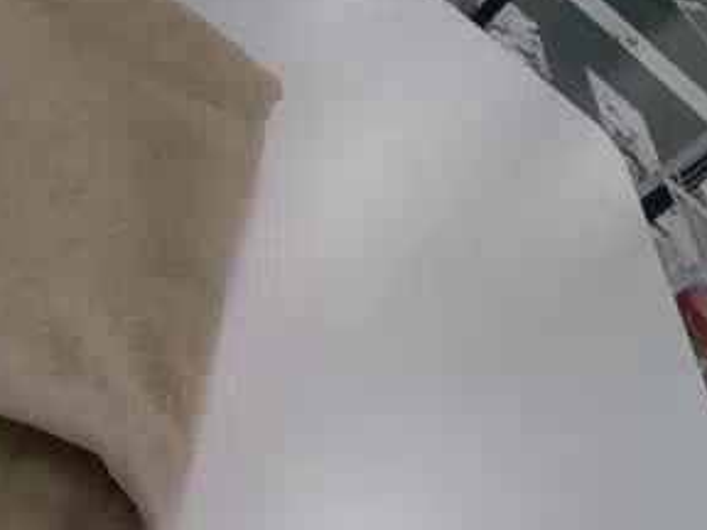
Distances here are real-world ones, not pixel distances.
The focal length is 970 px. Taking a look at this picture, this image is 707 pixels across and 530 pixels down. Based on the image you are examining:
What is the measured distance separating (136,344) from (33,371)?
0.057m

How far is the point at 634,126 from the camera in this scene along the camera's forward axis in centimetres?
462.8

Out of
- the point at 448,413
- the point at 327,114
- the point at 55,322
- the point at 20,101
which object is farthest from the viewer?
the point at 327,114

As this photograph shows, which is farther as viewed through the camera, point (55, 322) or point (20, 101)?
point (20, 101)

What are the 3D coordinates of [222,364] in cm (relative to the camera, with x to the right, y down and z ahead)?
(-5.1, 3.9, 36.8)

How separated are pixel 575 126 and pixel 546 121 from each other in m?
0.053

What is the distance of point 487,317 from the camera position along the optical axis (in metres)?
0.540

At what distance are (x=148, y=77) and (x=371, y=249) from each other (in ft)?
0.464

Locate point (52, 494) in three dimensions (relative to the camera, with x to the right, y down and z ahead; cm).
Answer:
(-8.4, 6.4, 25.8)

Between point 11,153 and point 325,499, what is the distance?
0.564ft

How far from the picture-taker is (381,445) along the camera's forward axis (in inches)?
15.85

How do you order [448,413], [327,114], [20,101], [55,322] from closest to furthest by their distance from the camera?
1. [55,322]
2. [20,101]
3. [448,413]
4. [327,114]

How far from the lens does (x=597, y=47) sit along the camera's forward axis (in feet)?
16.771

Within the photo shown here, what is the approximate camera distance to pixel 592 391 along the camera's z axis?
567 millimetres

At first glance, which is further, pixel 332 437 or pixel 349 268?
pixel 349 268

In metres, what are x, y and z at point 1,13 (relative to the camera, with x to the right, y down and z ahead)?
(-0.146, -0.104, 0.401)

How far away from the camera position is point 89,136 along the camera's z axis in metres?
0.386

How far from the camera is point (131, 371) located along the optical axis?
31.3cm

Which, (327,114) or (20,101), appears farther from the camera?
(327,114)

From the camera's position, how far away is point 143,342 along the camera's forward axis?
32.9cm

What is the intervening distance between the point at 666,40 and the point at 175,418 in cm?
637.7

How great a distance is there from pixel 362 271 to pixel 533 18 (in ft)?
14.532

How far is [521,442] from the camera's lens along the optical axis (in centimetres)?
47.9
